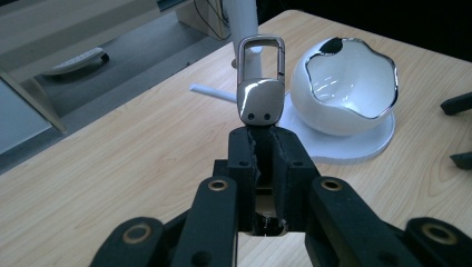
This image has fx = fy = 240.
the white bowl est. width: 13 cm.
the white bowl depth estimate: 36 cm.
